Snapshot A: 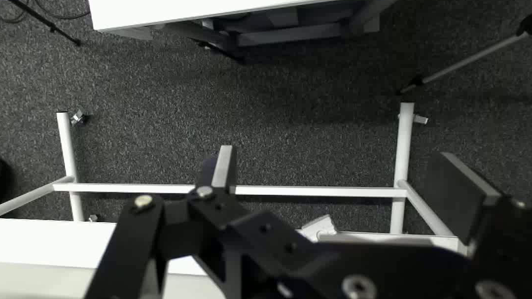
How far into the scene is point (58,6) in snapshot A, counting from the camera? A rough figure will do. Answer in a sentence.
Its depth is about 129 centimetres.
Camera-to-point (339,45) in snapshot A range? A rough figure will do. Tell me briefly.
Around 121 centimetres.
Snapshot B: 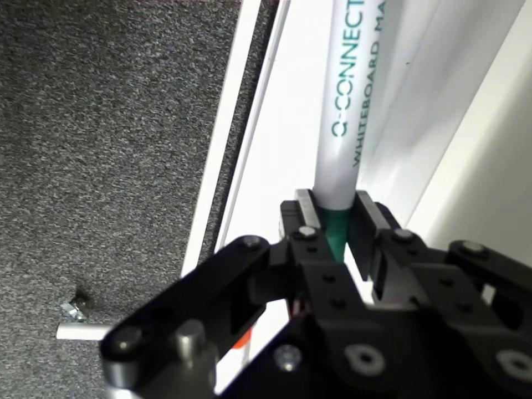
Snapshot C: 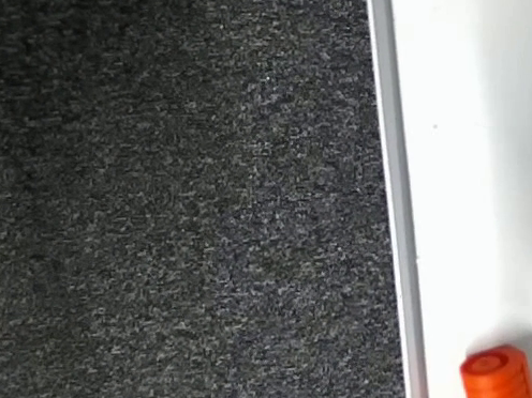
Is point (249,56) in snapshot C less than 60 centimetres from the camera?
No.
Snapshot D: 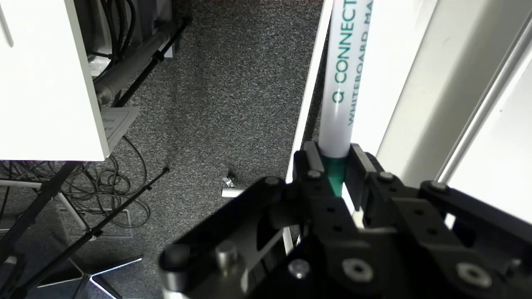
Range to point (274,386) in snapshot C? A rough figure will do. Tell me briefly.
Approximately 118 centimetres.
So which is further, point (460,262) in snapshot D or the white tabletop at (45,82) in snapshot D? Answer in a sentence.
That would be the white tabletop at (45,82) in snapshot D.
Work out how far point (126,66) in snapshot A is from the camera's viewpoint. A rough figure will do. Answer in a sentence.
Its depth is about 131 centimetres.
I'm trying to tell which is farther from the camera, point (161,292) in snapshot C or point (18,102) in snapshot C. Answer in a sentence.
Point (161,292) in snapshot C is the farther one.
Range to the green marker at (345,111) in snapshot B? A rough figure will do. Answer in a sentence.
It's about 15 centimetres away.
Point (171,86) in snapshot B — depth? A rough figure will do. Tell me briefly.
Estimated at 80 centimetres.
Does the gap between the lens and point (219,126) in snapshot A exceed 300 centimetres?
No.
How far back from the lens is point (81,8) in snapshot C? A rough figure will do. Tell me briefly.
Roughly 87 centimetres.
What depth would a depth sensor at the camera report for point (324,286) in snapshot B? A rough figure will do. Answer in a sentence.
The camera is 10 centimetres from point (324,286) in snapshot B.
